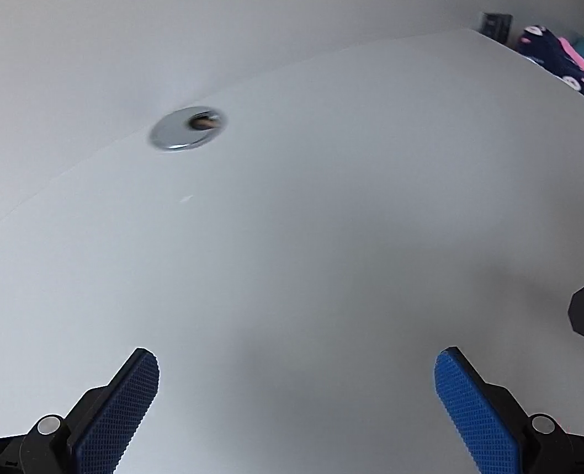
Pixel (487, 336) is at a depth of six inches.
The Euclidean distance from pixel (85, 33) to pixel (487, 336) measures thirteen inches.
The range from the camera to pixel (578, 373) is six inches.
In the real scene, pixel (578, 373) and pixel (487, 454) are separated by six inches, point to point.
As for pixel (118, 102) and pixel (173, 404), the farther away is pixel (118, 102).
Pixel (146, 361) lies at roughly four inches from the camera.
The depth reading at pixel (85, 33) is seven inches.
